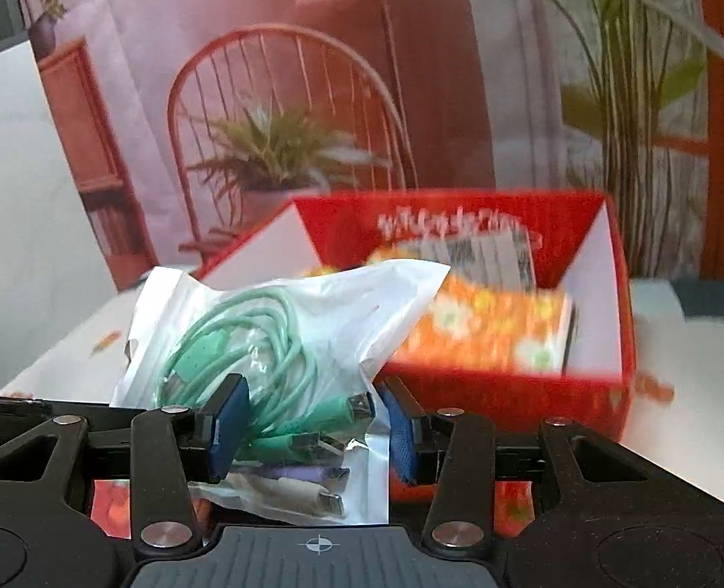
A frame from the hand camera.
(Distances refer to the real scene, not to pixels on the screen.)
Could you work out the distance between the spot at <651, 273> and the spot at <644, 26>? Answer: ~31cm.
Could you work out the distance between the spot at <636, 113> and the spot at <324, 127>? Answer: ~42cm.
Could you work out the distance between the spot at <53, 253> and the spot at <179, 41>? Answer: ~74cm.
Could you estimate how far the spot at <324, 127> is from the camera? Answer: ~66cm.
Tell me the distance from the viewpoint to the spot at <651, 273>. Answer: ~58cm.
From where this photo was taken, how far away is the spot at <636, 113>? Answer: ~49cm.
